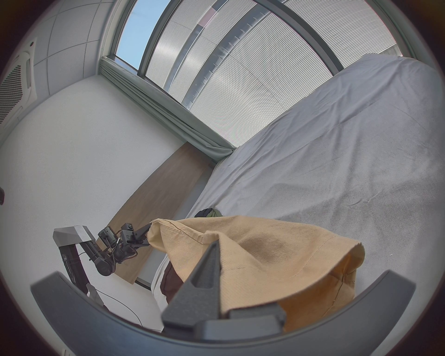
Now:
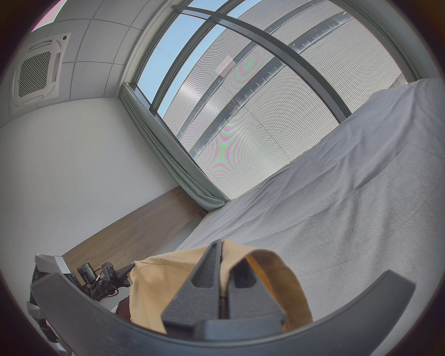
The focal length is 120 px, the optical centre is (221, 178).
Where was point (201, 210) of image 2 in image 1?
[210, 161]
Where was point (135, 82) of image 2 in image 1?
[113, 53]
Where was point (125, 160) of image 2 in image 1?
[127, 130]
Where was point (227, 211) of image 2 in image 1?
[238, 155]
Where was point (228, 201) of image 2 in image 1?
[235, 148]
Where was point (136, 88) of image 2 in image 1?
[116, 58]
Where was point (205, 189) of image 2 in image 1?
[212, 141]
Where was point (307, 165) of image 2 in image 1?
[305, 110]
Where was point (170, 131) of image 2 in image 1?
[163, 91]
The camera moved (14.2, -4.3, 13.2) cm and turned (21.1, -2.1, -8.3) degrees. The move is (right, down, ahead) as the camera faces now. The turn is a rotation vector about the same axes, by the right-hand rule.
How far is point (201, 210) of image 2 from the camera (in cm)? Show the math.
Match in image 1: (210, 161)
Lens distortion: small
Corrected for the turn = (210, 161) rotated by (-21.1, 2.1, 8.3) degrees = (214, 204)
Shift in x = 214 - 201 = 13 px
Pixels from centre = 214 - 221 = -7 px
Depth = (focal length * move right - pixels from centre * move ahead) / shift = (120 * 14.2 - (-7) * 13.2) / 13 = (1704 - (-92.4)) / 13 = 1796.4 / 13 = 138.2 cm
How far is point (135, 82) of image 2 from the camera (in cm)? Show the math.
Match in image 1: (113, 53)
Lens distortion: too large to triangulate
Estimated depth ~ 149.9 cm
